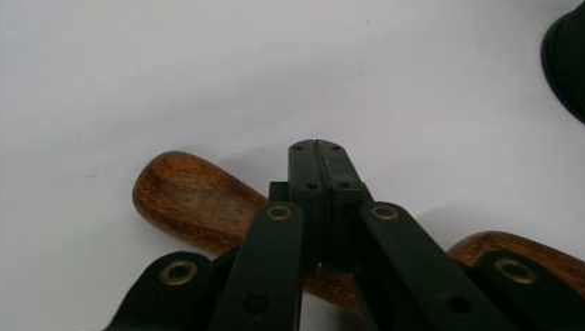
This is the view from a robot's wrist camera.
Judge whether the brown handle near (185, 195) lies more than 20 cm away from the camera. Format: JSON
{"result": false}
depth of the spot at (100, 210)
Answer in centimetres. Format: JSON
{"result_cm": 12.3}
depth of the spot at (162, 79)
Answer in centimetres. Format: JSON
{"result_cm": 14.3}
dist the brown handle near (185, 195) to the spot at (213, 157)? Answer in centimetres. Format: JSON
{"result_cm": 2.9}
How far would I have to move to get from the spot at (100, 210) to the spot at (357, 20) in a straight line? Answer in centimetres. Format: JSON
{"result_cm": 15.4}
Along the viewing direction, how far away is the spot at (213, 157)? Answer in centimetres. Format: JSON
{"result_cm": 13.5}
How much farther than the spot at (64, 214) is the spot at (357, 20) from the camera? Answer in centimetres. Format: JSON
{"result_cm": 4.5}
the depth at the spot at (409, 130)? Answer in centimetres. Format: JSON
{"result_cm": 14.9}
